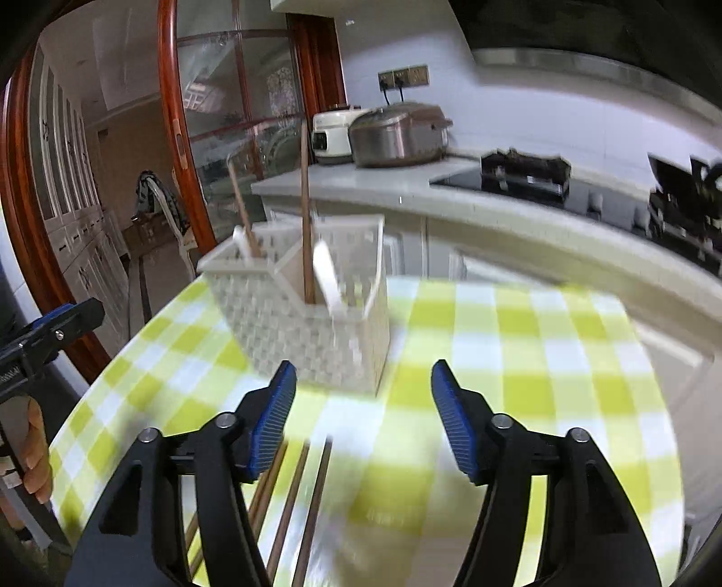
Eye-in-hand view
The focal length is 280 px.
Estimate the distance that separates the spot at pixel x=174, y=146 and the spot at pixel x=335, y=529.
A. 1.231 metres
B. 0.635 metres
A. 1.231 metres
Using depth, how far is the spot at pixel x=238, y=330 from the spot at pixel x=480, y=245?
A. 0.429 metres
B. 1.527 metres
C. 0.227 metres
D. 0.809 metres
A. 0.429 metres
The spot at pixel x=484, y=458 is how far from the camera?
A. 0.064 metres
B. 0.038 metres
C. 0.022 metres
A. 0.064 metres
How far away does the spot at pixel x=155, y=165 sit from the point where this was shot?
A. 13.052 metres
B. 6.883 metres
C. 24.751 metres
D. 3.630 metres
D. 3.630 metres
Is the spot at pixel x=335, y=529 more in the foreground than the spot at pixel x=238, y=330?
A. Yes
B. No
A. Yes
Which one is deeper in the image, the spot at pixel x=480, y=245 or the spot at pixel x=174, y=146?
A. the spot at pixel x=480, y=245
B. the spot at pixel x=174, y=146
B. the spot at pixel x=174, y=146
